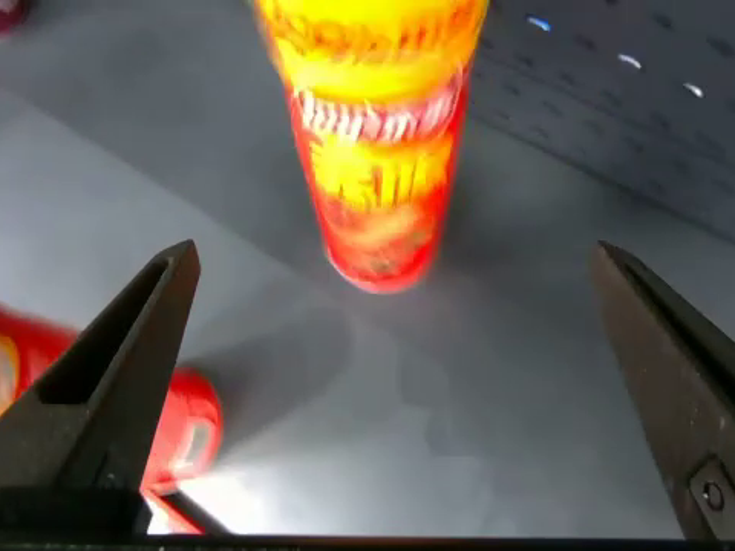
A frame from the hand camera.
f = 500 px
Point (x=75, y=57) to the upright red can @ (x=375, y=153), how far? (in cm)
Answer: 34 cm.
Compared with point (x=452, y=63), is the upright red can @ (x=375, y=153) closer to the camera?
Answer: No.
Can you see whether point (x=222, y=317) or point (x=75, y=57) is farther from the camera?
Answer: Point (x=75, y=57).
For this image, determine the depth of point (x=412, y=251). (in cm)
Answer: 25 cm.
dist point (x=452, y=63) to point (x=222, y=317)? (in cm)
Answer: 22 cm.
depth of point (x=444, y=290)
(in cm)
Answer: 30 cm.
